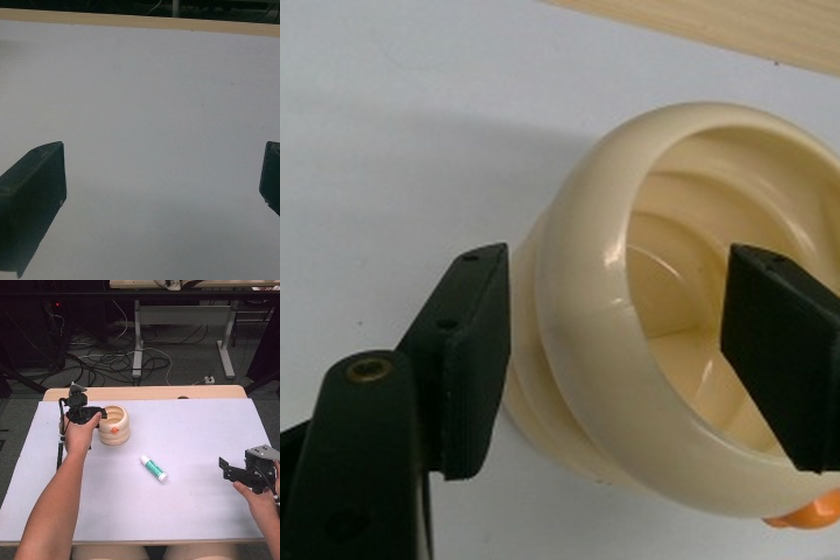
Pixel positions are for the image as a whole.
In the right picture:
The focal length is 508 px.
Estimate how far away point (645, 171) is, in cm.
10.9
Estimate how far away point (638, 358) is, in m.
0.098
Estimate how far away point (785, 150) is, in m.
0.134
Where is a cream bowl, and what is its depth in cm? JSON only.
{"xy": [694, 211], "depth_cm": 16.8}
